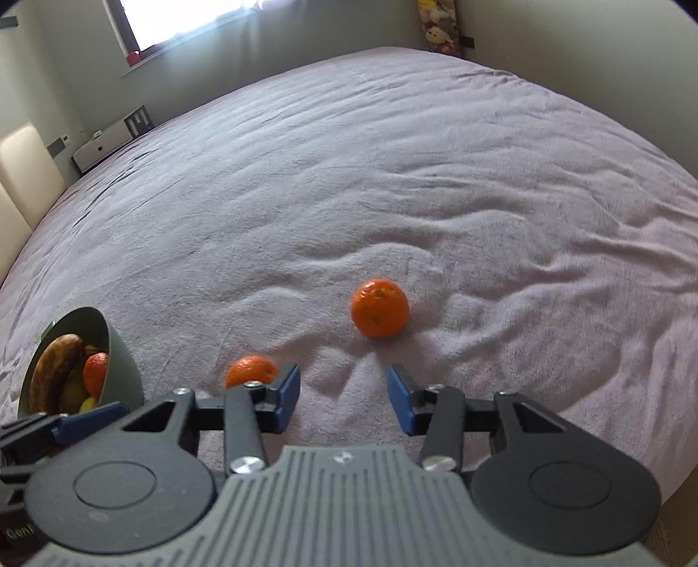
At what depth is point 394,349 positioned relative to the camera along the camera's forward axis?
0.865 ft

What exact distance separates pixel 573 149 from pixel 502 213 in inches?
9.64

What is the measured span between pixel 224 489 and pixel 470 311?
256 millimetres

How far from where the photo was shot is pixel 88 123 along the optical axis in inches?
62.95

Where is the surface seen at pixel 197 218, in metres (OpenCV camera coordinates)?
(-0.244, -0.126, 0.499)

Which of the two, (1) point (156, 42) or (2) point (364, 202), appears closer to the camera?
(2) point (364, 202)

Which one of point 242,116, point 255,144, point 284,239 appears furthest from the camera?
point 242,116

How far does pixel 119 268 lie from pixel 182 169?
0.346 m

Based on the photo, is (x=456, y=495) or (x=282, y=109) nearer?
(x=456, y=495)

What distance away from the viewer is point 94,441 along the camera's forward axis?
53 mm

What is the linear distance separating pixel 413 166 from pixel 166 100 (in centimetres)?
220.7

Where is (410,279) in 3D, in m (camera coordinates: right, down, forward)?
(0.063, -0.013, 0.303)

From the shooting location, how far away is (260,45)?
65.46 inches

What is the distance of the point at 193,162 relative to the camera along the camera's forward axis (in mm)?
711

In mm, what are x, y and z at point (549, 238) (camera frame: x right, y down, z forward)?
(220, -59, 298)

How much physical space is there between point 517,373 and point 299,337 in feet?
0.620

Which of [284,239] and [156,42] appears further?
[156,42]

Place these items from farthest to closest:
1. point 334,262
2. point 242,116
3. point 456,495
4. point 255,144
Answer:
point 242,116 > point 255,144 > point 334,262 > point 456,495

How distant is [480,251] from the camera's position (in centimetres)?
30.4

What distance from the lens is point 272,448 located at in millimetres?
231

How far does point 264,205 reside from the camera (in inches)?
17.93

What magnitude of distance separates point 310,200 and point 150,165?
2.524ft

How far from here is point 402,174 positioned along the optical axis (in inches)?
16.58
